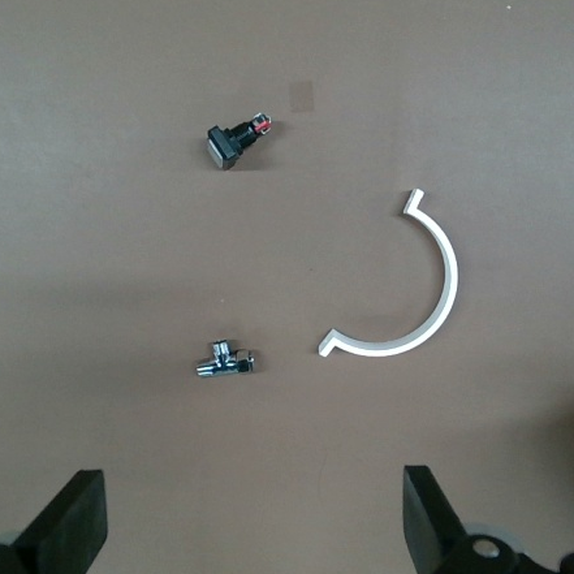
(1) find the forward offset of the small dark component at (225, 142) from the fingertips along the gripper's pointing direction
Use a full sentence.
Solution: For the fingertips to be even with the small dark component at (225, 142), the arm must advance 32 centimetres.
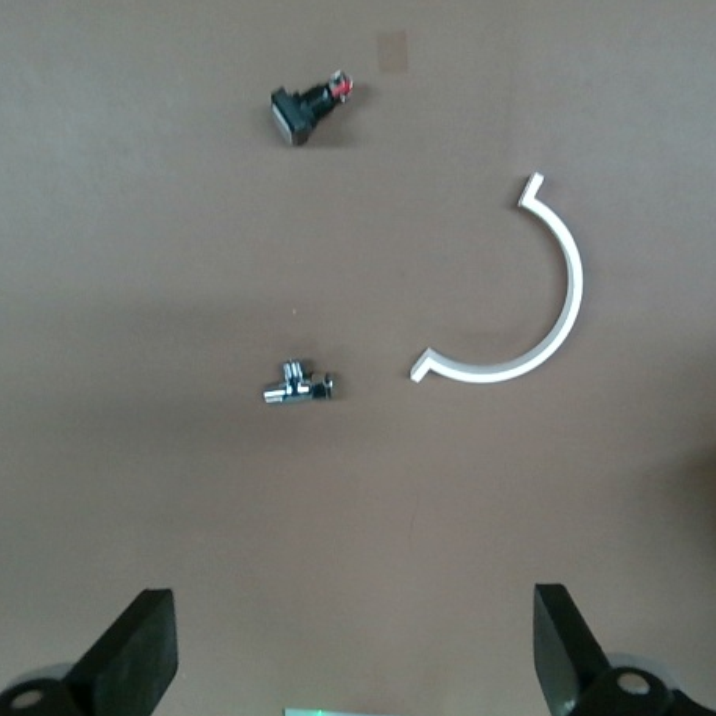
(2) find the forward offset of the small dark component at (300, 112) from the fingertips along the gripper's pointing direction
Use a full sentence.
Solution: For the fingertips to be even with the small dark component at (300, 112), the arm must advance 30 centimetres.
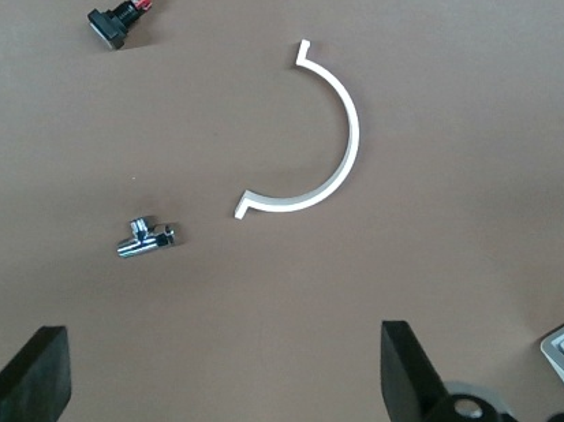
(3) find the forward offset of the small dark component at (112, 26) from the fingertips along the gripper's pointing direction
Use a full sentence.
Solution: For the fingertips to be even with the small dark component at (112, 26), the arm must advance 35 centimetres.
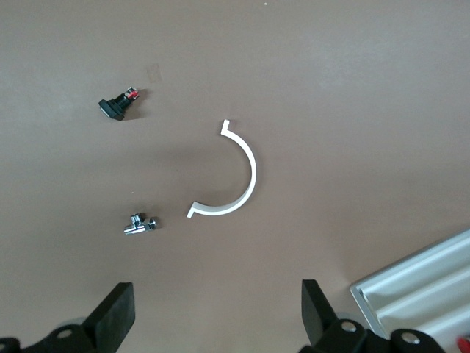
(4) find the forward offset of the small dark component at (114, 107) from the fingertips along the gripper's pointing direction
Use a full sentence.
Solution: For the fingertips to be even with the small dark component at (114, 107), the arm must advance 32 centimetres.
